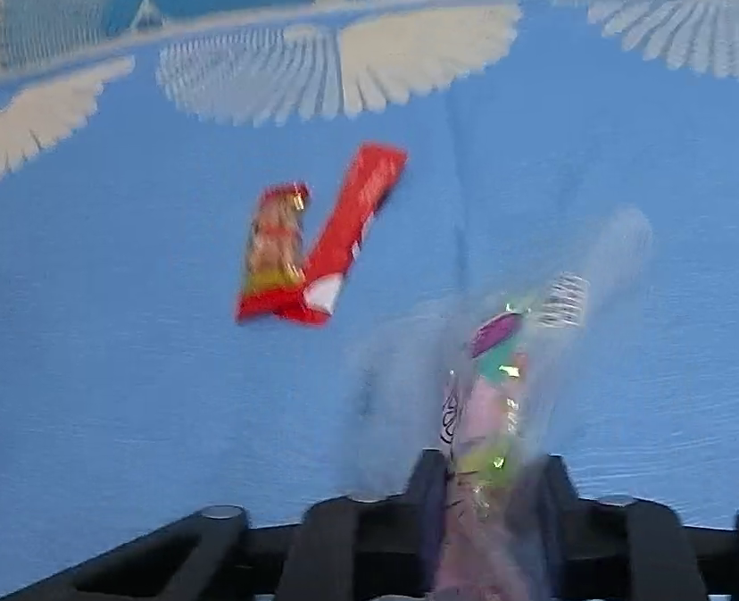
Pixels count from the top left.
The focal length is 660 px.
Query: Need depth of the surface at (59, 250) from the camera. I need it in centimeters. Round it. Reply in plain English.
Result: From the viewpoint of this photo, the surface at (59, 250) is 32cm away.
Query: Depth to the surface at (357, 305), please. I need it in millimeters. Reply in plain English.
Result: In this image, the depth of the surface at (357, 305) is roughly 253mm.
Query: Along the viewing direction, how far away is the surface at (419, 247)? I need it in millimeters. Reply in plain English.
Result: From where the picture was taken, the surface at (419, 247) is about 270mm away.
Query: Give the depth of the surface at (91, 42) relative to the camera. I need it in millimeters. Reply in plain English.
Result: The surface at (91, 42) sits 472mm from the camera.
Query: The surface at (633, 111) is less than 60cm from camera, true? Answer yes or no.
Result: Yes
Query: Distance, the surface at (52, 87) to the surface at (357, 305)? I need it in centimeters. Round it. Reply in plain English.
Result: The 3D distance between the surface at (52, 87) and the surface at (357, 305) comes to 38cm.
